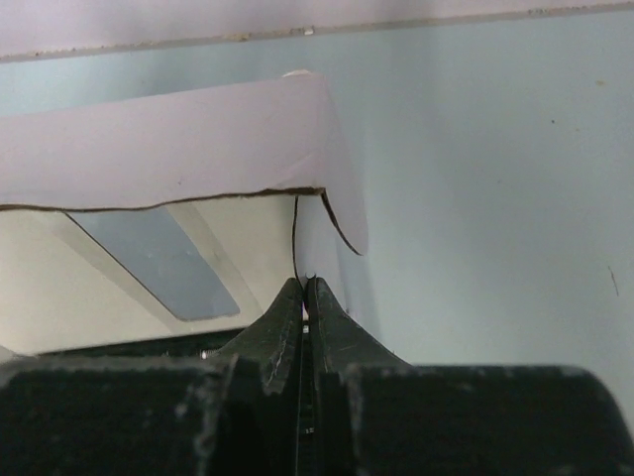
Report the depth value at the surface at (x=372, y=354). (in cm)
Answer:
8.2 cm
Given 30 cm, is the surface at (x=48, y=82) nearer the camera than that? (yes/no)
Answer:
no
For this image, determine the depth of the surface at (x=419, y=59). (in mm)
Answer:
481 mm
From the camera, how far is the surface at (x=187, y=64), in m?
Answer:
0.520 m
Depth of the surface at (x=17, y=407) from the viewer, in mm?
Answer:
31 mm
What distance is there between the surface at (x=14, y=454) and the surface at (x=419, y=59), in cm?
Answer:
51.9 cm
